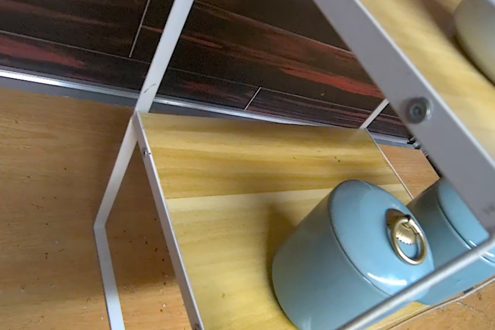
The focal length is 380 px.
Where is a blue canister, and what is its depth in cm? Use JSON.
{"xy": [353, 253], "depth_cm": 20.2}
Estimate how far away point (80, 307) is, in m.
0.348
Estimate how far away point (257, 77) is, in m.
0.610
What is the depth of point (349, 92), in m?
0.718
